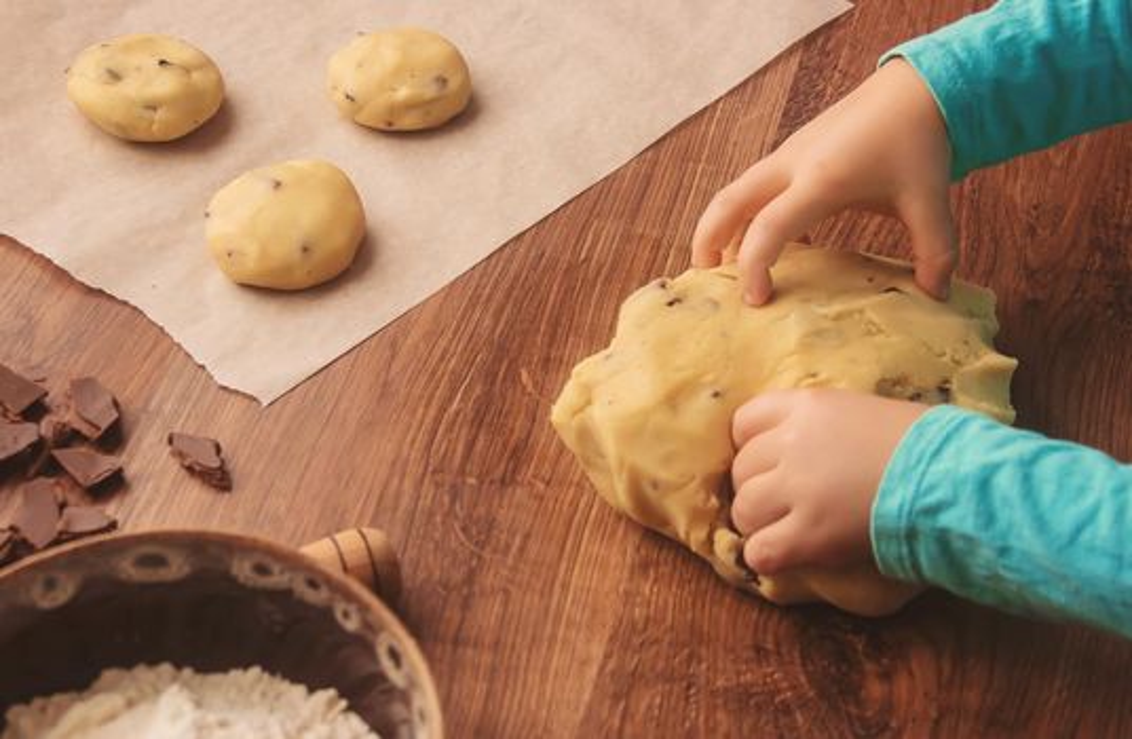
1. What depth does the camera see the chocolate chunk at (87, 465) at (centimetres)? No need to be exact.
95 cm
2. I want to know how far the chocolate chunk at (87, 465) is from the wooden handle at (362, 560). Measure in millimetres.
157 mm
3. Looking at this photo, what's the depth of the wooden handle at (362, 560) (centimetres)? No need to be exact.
88 cm
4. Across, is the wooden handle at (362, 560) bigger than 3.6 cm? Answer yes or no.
no
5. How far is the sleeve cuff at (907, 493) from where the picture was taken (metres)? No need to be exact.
0.86 m
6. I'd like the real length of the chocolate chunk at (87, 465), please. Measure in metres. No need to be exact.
0.03 m
